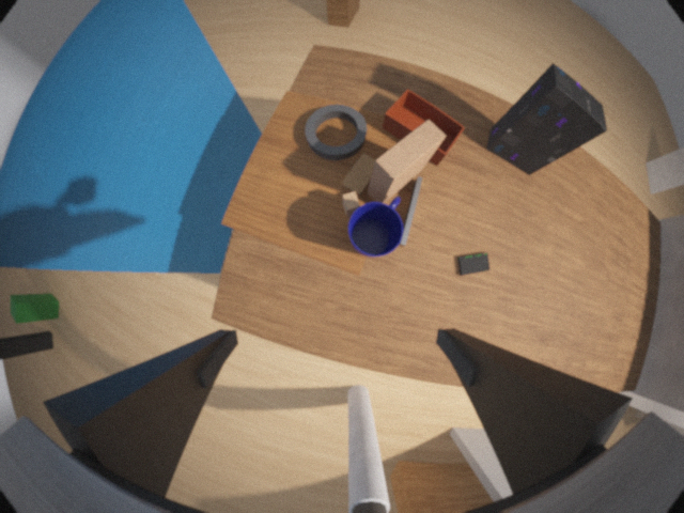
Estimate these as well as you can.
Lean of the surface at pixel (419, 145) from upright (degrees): 90
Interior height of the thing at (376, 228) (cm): 8.1
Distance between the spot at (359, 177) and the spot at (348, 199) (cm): 6.7
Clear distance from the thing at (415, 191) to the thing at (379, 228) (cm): 1.6
